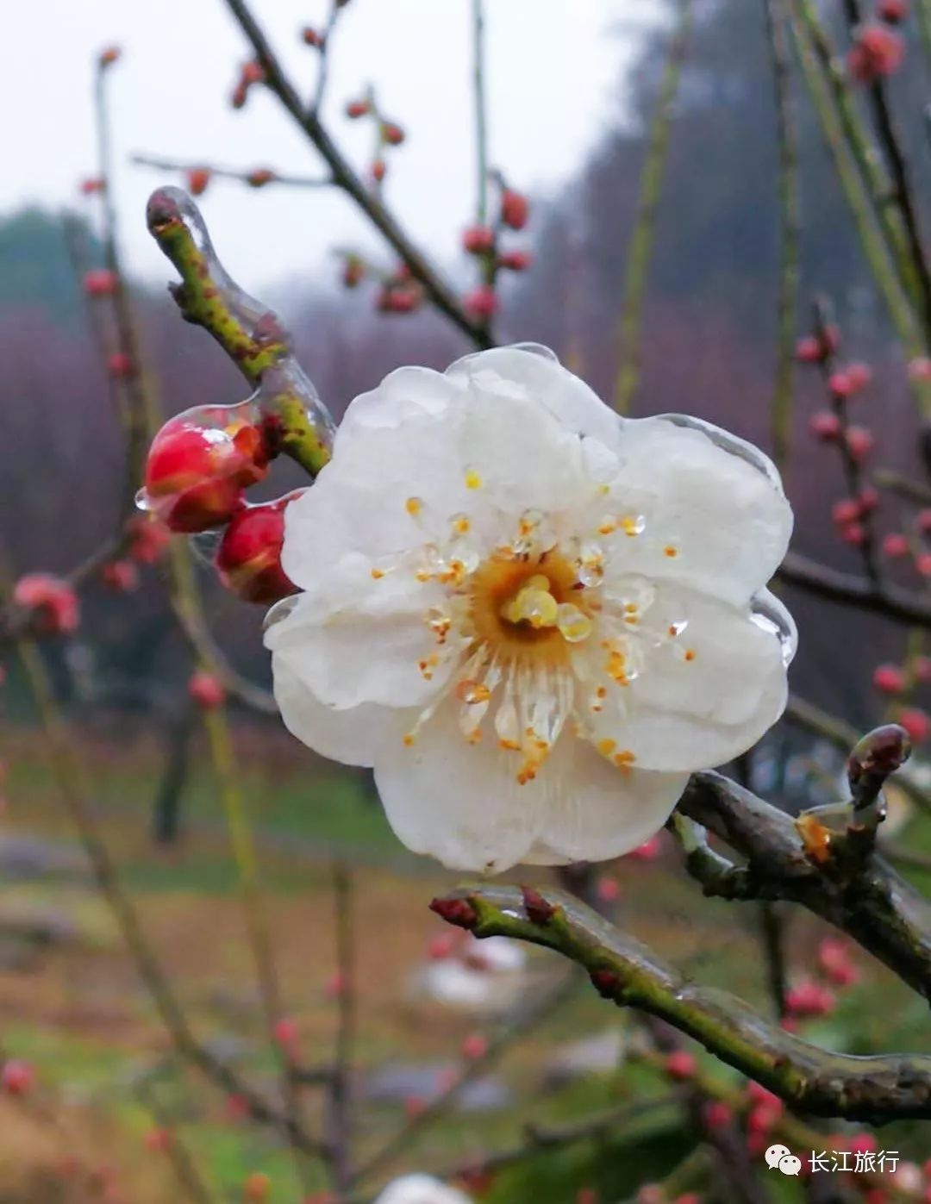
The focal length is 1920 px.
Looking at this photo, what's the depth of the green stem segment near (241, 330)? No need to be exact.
10 cm.
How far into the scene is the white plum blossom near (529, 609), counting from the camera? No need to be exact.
10 cm.
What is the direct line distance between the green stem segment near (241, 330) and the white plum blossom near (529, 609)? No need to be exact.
2 cm.
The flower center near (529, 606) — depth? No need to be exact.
10 cm.
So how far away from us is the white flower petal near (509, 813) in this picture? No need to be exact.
9 cm.
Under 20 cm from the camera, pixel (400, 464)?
Yes.
